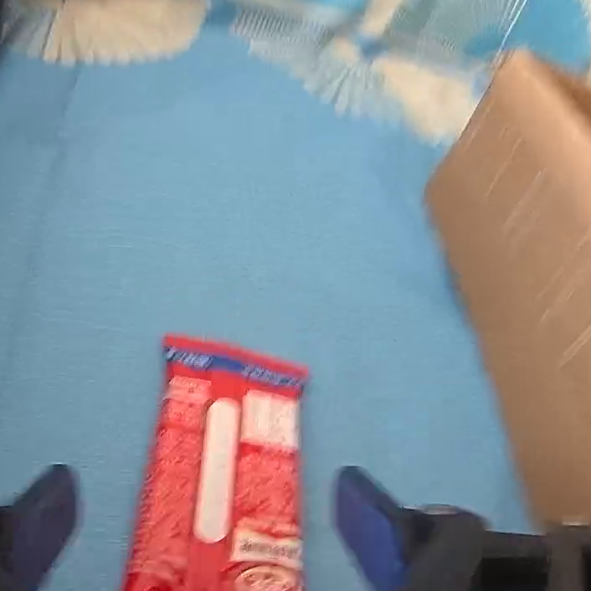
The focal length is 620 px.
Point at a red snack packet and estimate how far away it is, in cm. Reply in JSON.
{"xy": [216, 549], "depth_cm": 21.1}
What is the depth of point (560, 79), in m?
0.376
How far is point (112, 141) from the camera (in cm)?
38.1
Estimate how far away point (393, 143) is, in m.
0.473
